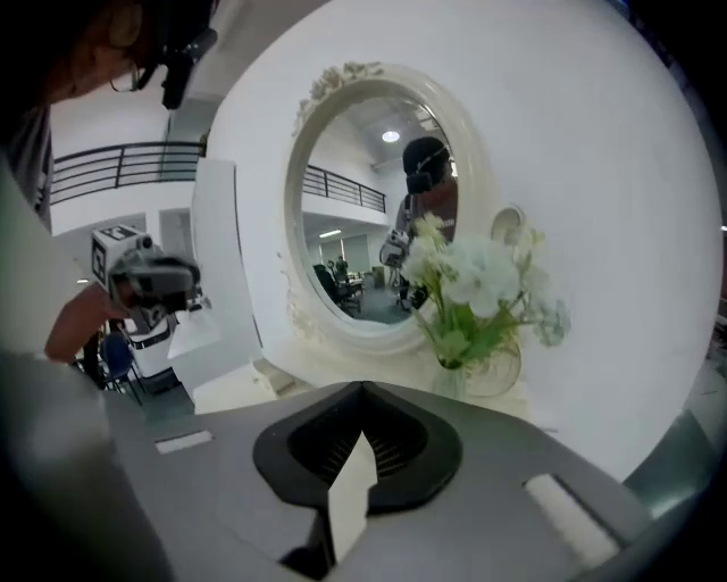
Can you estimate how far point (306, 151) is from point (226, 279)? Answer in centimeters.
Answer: 91.9
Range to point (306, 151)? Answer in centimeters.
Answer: 41.8
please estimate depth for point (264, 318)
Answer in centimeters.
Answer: 91.1
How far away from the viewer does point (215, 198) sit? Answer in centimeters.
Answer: 79.7
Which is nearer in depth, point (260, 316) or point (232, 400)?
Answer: point (232, 400)
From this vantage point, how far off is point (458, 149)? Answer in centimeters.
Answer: 19.4
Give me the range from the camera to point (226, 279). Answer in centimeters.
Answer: 91.6
